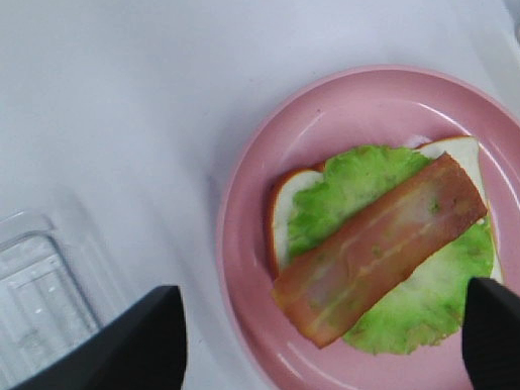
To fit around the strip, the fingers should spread 0.04 metres.
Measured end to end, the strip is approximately 0.12 metres.
